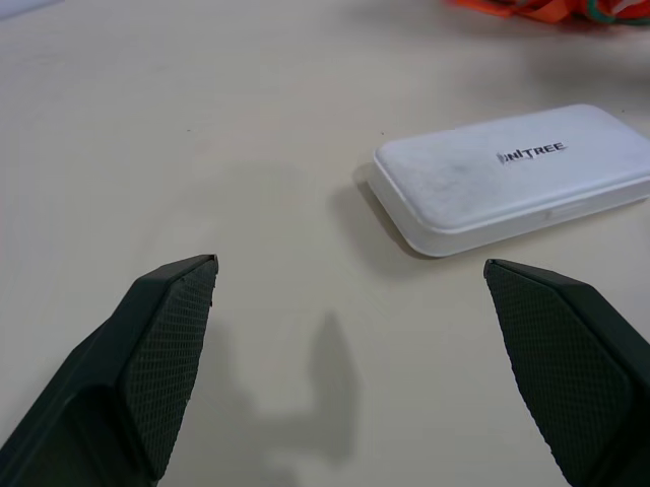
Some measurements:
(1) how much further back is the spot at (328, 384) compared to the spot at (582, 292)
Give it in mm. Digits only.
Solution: 102
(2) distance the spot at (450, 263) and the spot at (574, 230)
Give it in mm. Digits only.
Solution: 81
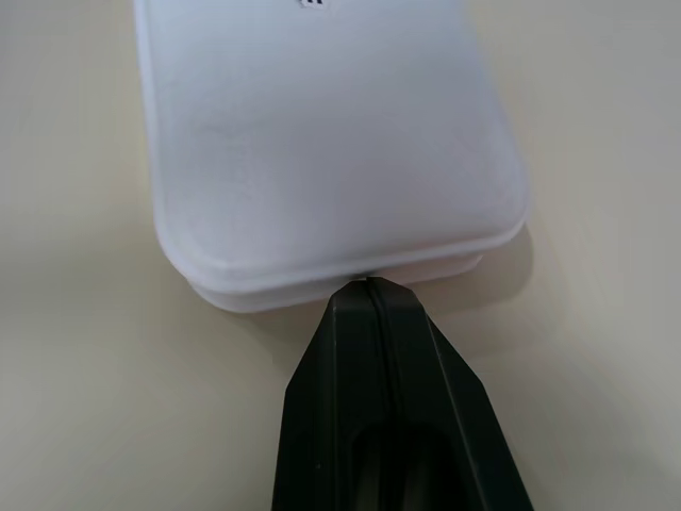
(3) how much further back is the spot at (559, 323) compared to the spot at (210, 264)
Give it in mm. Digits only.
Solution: 29
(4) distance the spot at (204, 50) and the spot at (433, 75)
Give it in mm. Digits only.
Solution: 53
